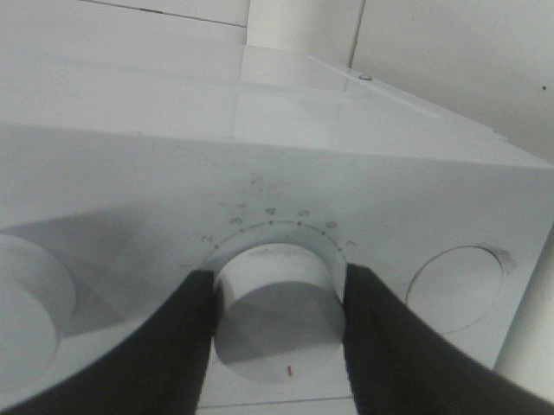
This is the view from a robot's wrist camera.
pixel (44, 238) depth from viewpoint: 112 mm
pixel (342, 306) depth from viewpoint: 111 mm
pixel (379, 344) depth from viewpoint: 88 mm
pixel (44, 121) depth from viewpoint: 105 mm
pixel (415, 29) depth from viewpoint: 274 mm
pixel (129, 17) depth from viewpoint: 802 mm
